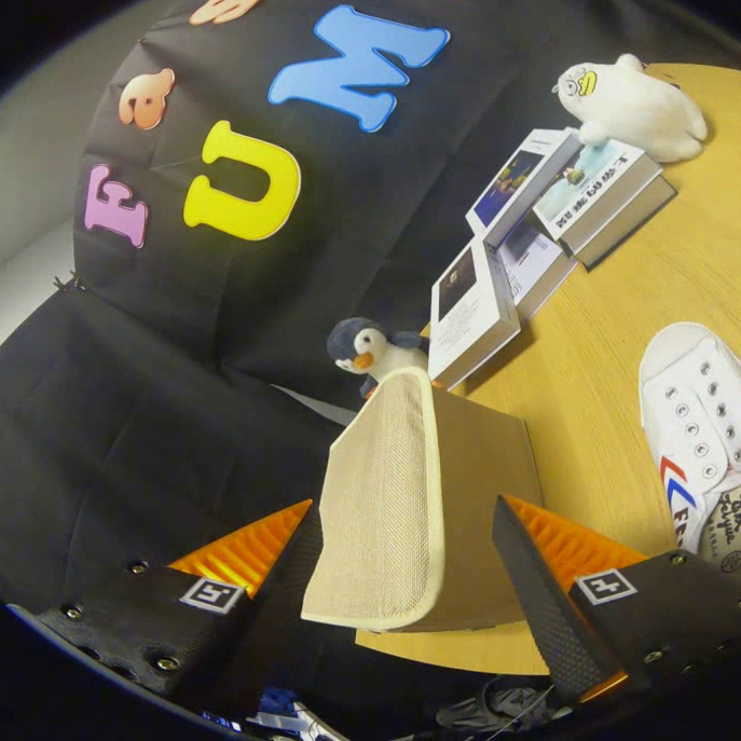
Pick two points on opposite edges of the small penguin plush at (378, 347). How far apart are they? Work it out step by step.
Real size ≈ 14.2 cm
Edges: (339, 367), (409, 332)
Apparent size = √((409 - 339)² + (367 - 332)²) = 78 px
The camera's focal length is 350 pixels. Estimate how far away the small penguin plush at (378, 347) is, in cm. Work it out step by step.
Distance from the camera = focal length · real size / apparent size = 350 · 14.2 / 78 = 63.7 cm
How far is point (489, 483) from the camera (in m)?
0.28
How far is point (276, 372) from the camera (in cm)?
117.6
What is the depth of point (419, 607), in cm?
16.6
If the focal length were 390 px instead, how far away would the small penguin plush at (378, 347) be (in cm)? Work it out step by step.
Distance from the camera = focal length · real size / apparent size = 390 · 14.2 / 78 = 71.0 cm
